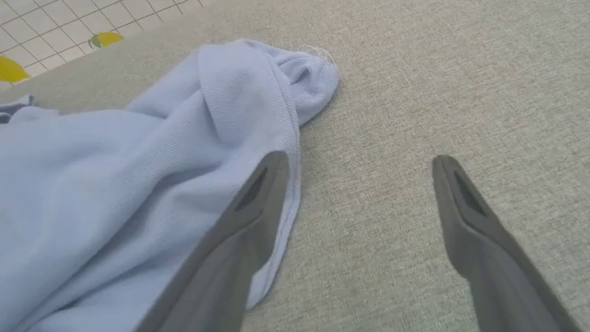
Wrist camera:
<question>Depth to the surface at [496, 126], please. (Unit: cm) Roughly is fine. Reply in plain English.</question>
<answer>I'd estimate 15 cm.</answer>
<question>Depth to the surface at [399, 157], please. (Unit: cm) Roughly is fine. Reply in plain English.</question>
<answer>I'd estimate 16 cm.</answer>
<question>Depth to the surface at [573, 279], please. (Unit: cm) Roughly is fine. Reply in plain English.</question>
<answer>I'd estimate 11 cm.</answer>
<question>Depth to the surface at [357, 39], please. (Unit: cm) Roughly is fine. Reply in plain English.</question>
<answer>I'd estimate 22 cm.</answer>
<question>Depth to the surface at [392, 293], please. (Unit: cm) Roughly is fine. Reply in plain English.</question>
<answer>I'd estimate 13 cm.</answer>
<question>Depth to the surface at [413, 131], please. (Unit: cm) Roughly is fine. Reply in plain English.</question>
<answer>I'd estimate 17 cm.</answer>
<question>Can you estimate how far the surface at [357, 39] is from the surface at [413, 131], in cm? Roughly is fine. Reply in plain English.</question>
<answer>8 cm</answer>
